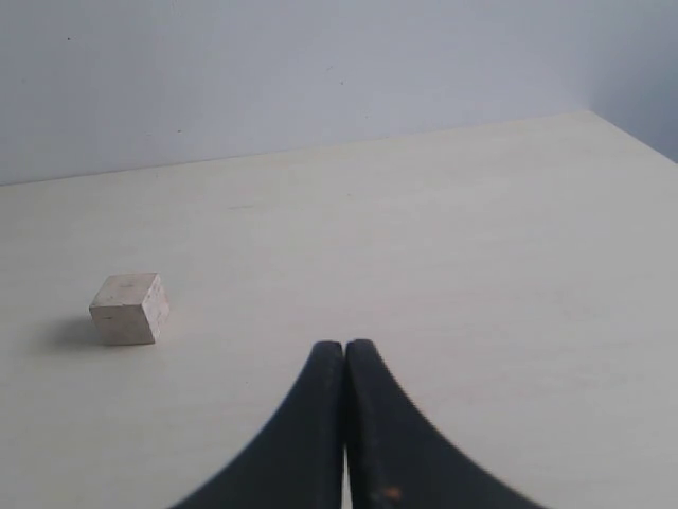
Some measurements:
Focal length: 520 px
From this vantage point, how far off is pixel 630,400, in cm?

31.8 centimetres.

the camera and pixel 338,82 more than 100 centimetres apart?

No.

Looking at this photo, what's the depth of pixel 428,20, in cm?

61.1 centimetres.

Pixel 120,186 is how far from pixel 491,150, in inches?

17.5 inches.

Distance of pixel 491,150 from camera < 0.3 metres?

No.

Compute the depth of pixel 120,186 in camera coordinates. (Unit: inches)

24.6 inches.

